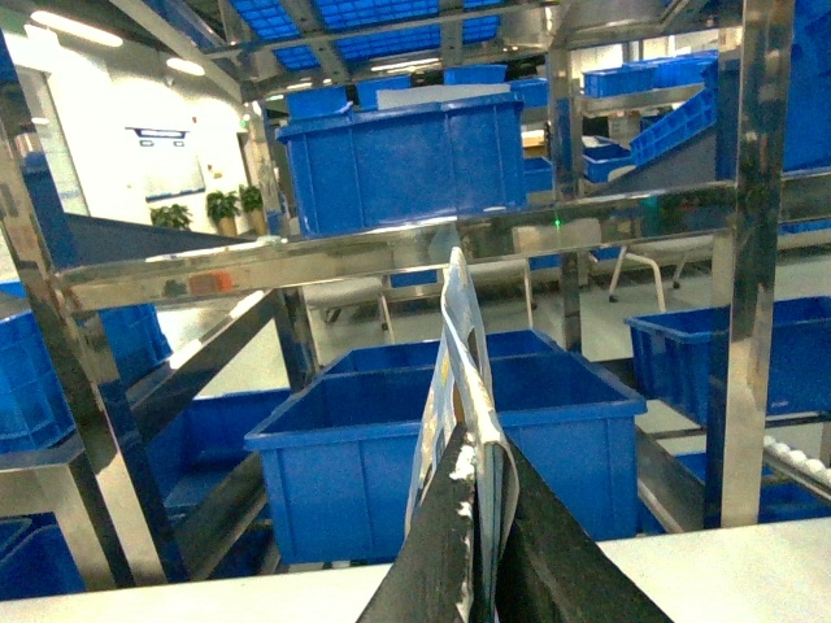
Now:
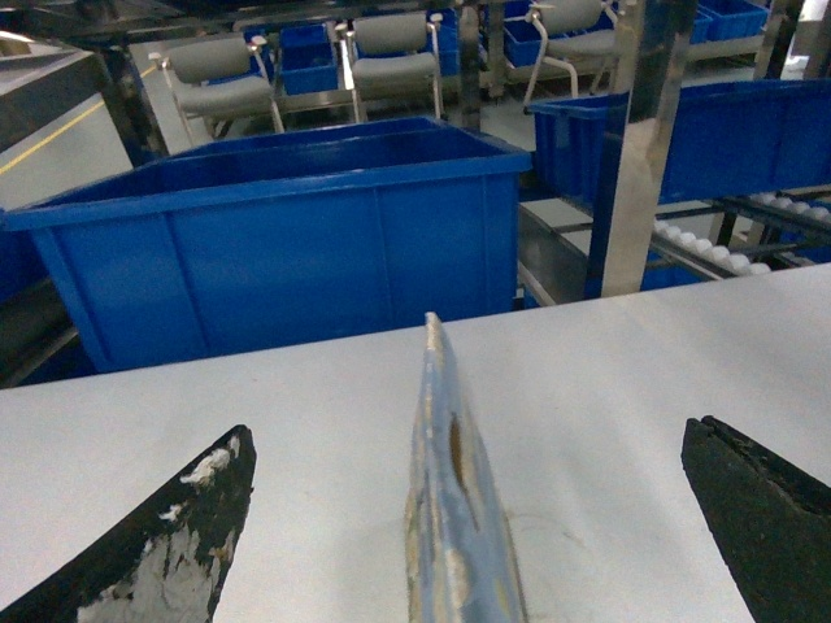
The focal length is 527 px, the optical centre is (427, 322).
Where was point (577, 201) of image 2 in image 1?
[678, 408]
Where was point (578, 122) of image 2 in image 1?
[674, 344]
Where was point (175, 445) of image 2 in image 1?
out of view
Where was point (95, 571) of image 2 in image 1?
on the gripper
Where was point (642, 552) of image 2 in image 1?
out of view
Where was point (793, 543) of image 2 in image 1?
on the gripper
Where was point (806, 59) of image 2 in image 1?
out of view
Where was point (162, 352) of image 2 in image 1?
[337, 551]
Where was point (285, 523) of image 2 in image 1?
out of view
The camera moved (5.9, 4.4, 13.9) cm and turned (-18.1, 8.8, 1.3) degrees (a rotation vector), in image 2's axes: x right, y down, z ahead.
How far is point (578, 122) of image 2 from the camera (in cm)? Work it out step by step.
In image 1: (674, 344)
Lens distortion: small
Corrected for the turn = (674, 344) rotated by (18.1, -8.8, -1.3) degrees = (587, 172)
Shift in y = 172 - 122 = 50 px
Pixels from centre = 172 - 322 = -150 px
Depth = (focal length * move down - pixels from centre * move ahead) / shift = (527 * 4.4 - (-150) * 13.9) / 50 = (2318.8 - (-2085)) / 50 = 4403.8 / 50 = 88.1 cm
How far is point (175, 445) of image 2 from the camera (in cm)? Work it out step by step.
In image 1: out of view, so can't triangulate
Depth by eye ≈ 38.1 cm
